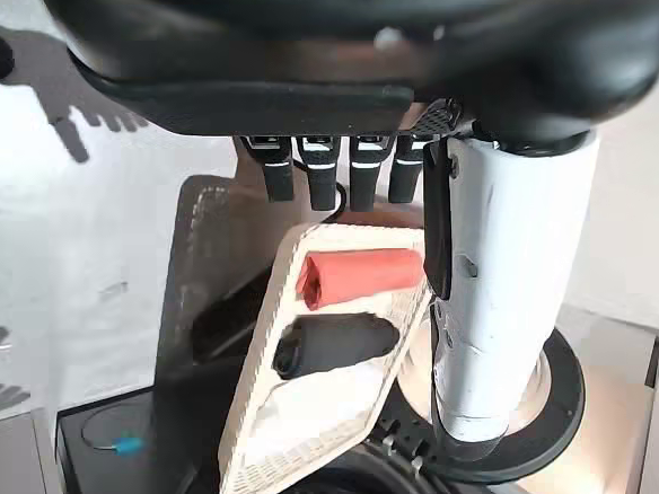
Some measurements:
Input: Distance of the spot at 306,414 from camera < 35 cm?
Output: No
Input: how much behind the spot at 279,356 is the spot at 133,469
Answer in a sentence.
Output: How much farther the spot at 133,469 is than the spot at 279,356 from the camera: 9.5 cm.
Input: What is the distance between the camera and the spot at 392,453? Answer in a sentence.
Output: Measured from the camera, the spot at 392,453 is 63.8 cm away.
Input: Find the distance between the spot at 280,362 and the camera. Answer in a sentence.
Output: The distance between the lens and the spot at 280,362 is 43.8 cm.
